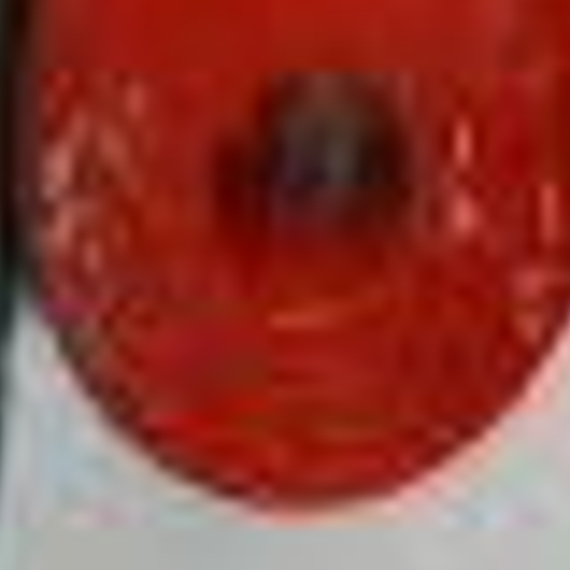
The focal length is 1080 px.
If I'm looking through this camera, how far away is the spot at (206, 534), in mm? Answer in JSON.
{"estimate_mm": 376}
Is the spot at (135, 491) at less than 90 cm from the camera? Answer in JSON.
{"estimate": true}
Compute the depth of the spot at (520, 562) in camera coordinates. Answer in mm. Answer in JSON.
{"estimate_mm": 416}
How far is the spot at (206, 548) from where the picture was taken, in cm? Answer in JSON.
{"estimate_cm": 38}
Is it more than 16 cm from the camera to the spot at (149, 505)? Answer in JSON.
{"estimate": true}
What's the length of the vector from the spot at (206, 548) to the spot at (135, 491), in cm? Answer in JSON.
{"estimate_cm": 4}
